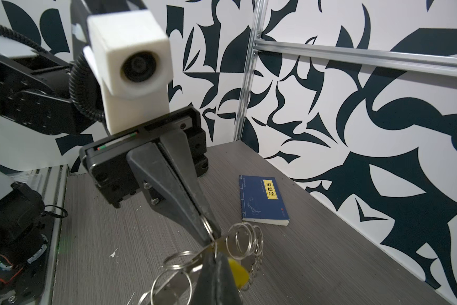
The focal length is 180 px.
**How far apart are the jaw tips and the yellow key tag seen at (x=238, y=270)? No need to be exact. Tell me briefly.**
Approximately 2 cm.

